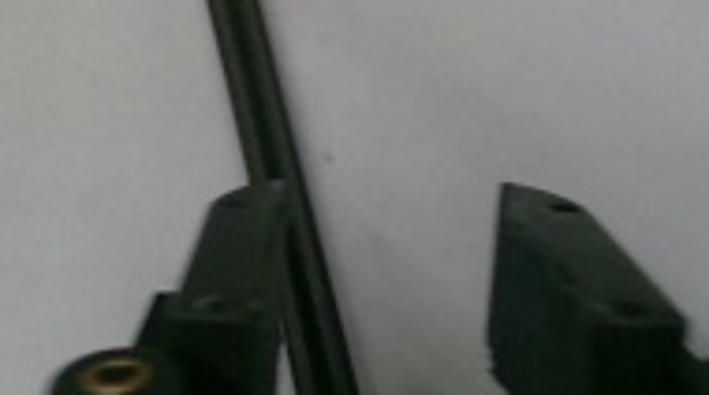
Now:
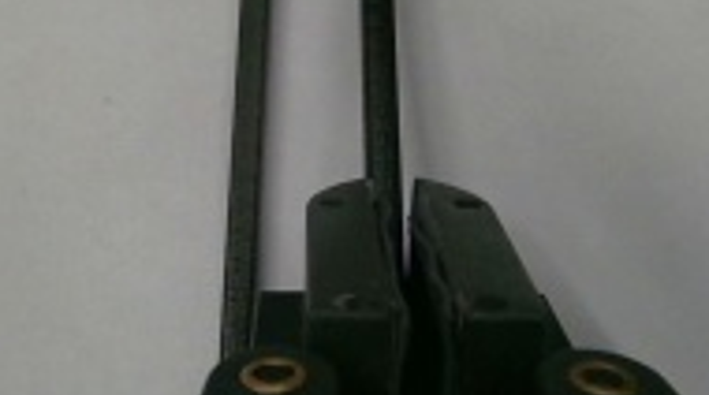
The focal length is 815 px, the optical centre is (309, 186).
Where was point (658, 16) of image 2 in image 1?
out of view
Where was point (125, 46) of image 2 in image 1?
out of view
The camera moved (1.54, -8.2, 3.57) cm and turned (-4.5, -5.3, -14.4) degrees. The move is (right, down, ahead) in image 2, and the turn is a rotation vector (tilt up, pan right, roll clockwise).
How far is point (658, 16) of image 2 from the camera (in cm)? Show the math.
Match in image 1: out of view, so can't triangulate
Estimated depth ≈ 14.2 cm
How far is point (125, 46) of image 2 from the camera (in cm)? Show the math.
Match in image 1: out of view, so can't triangulate
Estimated depth ≈ 14.9 cm
